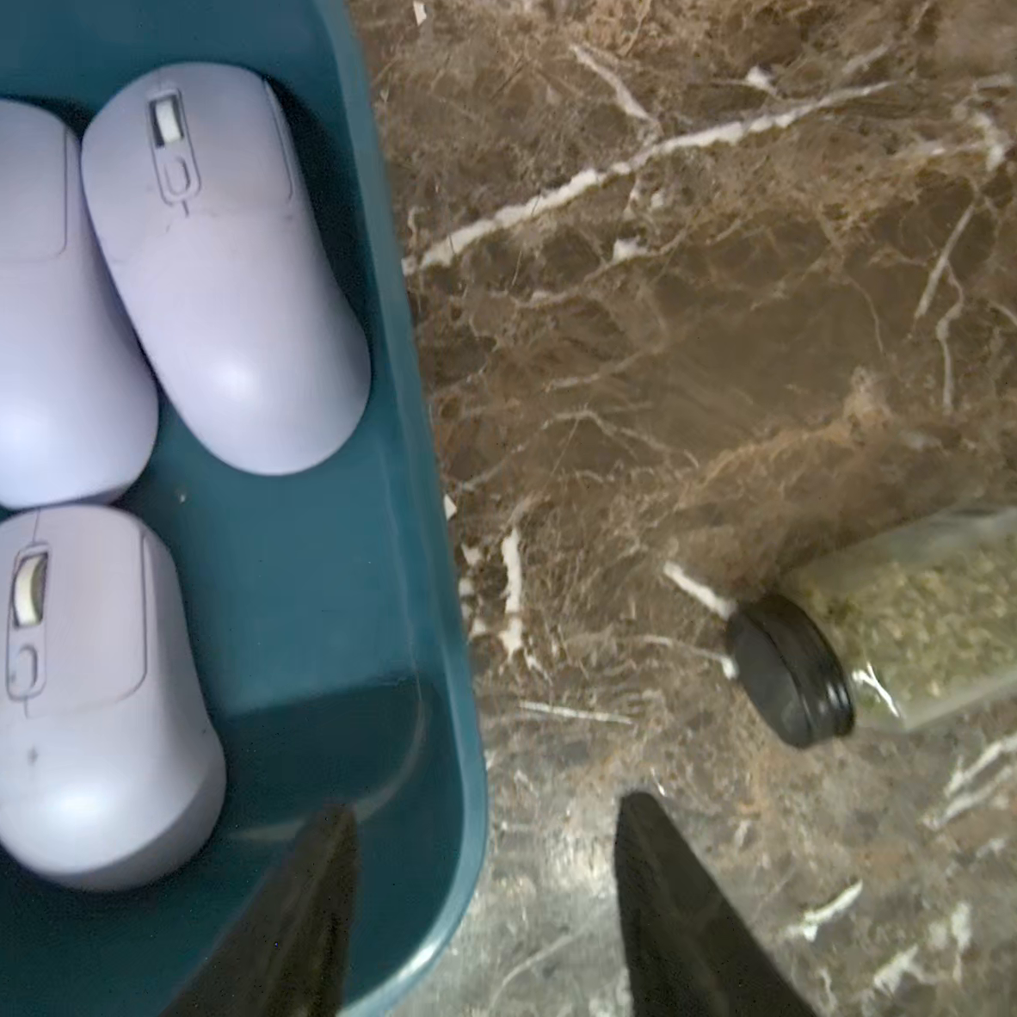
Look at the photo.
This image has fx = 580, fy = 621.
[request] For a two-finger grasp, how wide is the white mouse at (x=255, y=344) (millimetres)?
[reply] Roughly 55 mm
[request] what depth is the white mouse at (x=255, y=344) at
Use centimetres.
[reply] Roughly 15.9 cm
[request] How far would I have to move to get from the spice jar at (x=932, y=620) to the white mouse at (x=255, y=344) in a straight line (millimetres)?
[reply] Roughly 205 mm
